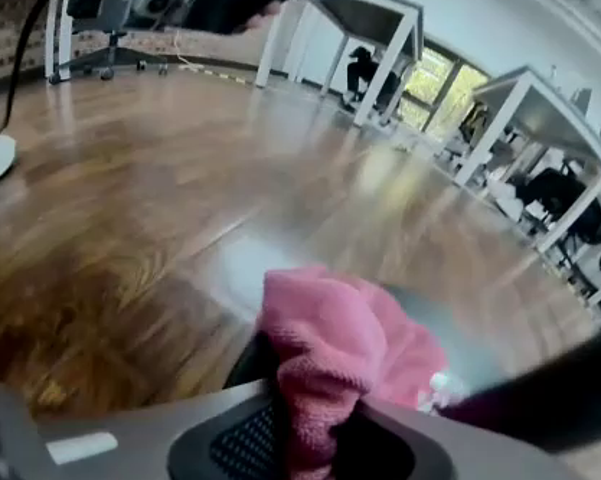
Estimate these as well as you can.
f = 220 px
**Question:** Range to the spot at (188,284), in cm? Leave out the unit.
**Answer:** 16

**Question:** Is the distance from the camera to the spot at (418,159) smaller than the distance from the camera to the spot at (433,136)?
**Answer:** Yes

**Question:** From this vantage point, how far off is the spot at (372,225), in cm? Leave out the unit.
**Answer:** 32

**Question:** Give the depth of the spot at (476,203) relative to the camera. I need it in cm. Leave out the unit.
**Answer:** 87

**Question:** Estimate, in the real 3D scene, the distance from the spot at (433,136) to the spot at (476,203). I need it in cm. Leave out the unit.
**Answer:** 247

**Question:** Depth reading at the spot at (141,402), in cm? Leave out the unit.
**Answer:** 9

**Question:** Camera distance of the spot at (314,474), in cm? Leave out the unit.
**Answer:** 6

